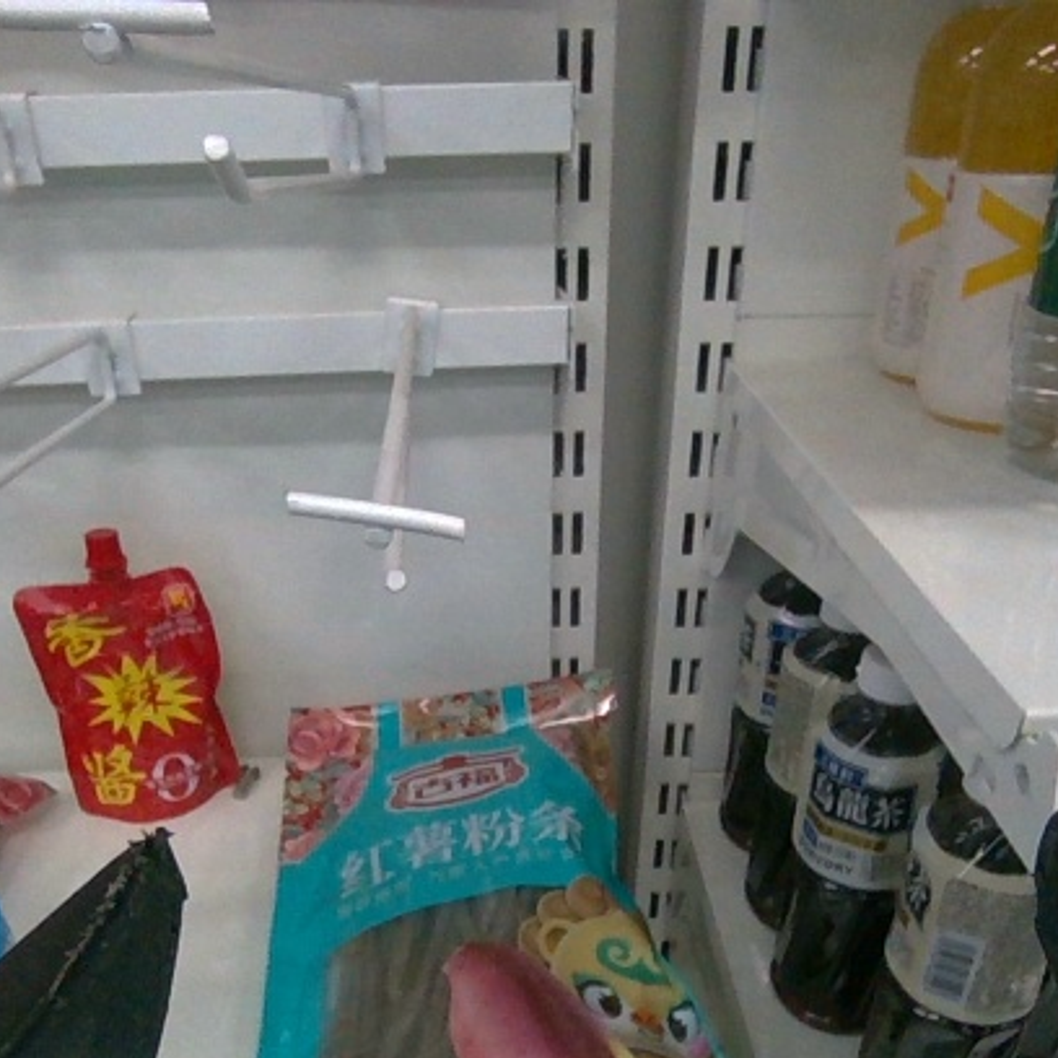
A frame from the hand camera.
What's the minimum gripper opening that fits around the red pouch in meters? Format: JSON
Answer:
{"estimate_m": 0.094}
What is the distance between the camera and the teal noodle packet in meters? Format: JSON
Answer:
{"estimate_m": 0.416}
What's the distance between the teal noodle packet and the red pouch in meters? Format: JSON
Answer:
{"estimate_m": 0.288}
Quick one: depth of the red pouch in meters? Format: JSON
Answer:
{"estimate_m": 0.567}
